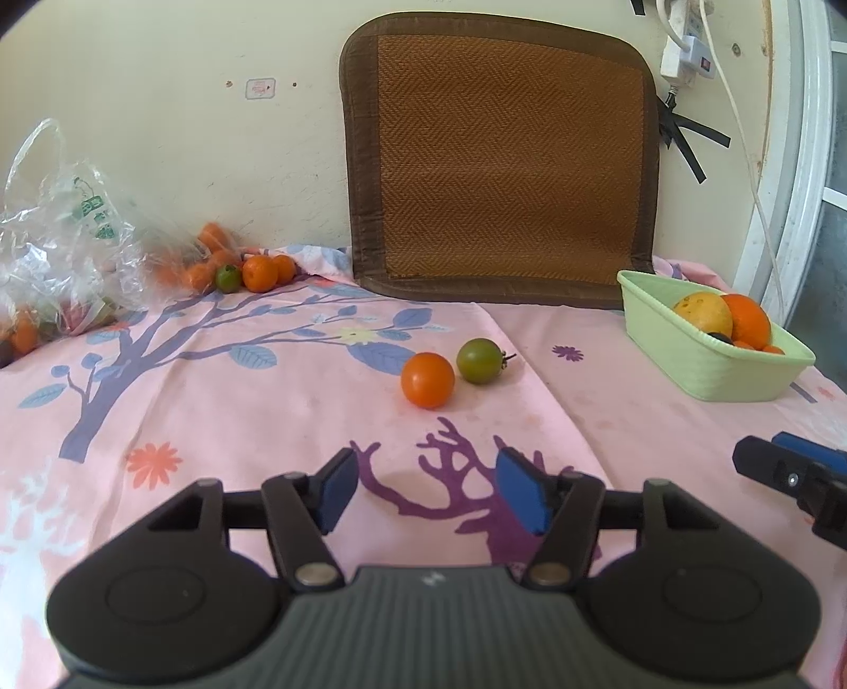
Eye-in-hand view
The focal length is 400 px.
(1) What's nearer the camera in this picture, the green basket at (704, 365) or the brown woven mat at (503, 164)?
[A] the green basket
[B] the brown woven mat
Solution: [A] the green basket
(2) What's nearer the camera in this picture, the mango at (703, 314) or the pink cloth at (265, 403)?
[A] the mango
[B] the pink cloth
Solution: [B] the pink cloth
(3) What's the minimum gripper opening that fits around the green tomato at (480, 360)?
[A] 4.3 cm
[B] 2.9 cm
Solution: [B] 2.9 cm
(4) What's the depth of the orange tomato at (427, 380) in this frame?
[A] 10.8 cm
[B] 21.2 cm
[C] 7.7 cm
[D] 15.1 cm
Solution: [B] 21.2 cm
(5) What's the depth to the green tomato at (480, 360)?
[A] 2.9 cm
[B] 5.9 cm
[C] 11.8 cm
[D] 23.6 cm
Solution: [D] 23.6 cm
